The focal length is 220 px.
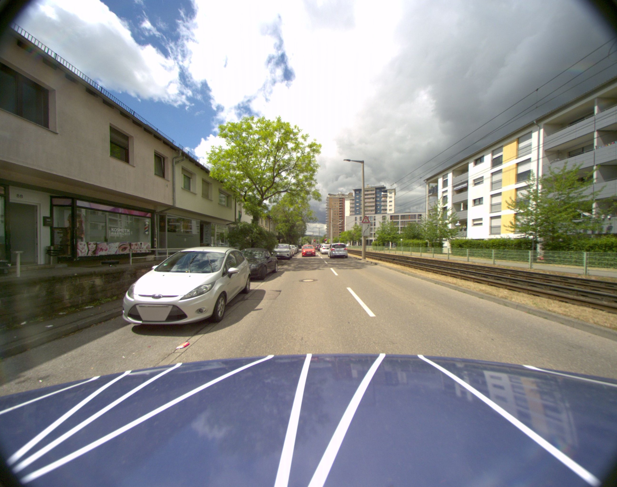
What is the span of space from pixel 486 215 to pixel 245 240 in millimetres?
30035

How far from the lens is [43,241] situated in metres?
7.26

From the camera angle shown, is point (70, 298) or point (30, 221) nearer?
point (70, 298)

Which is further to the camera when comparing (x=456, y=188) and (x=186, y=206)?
(x=456, y=188)

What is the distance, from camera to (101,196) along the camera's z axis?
8.96m

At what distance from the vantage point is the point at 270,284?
9217 millimetres

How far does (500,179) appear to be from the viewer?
25944mm

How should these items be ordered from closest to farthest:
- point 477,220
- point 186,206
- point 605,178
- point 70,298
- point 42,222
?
1. point 70,298
2. point 42,222
3. point 186,206
4. point 605,178
5. point 477,220

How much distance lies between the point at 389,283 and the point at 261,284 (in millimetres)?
5214

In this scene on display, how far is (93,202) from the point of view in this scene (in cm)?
818

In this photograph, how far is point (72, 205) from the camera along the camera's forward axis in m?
7.56

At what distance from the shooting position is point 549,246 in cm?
1651

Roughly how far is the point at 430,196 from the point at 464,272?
3485 centimetres

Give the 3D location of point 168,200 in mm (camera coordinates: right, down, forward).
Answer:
(-7605, -2428, 11667)

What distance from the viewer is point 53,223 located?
24.8ft

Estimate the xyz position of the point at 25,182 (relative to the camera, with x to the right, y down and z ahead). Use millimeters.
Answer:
(-8625, -1929, 6564)

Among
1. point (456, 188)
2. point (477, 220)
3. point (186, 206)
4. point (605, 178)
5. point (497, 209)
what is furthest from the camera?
point (456, 188)

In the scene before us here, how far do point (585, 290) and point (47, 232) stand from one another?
18.8 m

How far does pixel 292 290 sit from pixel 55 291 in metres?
5.63

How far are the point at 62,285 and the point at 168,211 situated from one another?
8.61m

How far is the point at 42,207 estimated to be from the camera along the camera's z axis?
7.19m

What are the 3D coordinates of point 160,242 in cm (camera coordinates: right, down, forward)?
(-836, -20, 1218)

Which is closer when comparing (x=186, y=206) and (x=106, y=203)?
(x=106, y=203)
